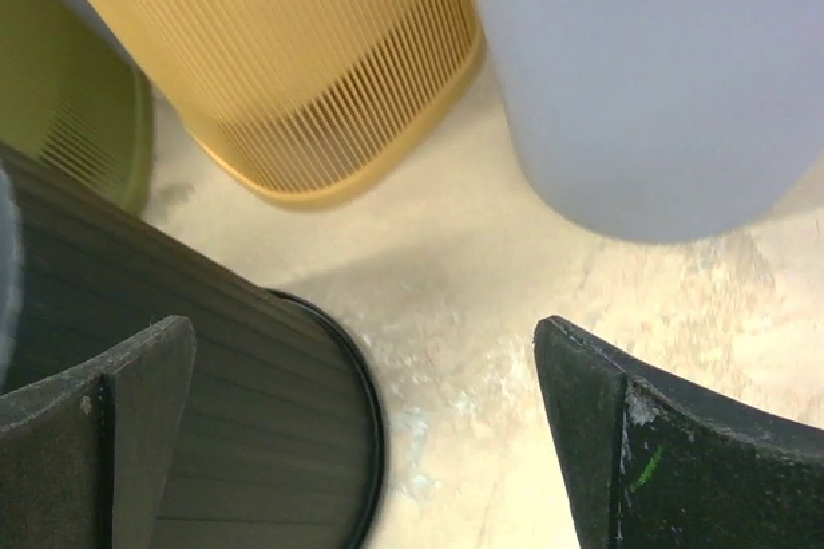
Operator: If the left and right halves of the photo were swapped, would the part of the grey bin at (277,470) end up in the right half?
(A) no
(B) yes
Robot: B
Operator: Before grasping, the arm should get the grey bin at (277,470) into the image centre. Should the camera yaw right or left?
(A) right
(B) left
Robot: B
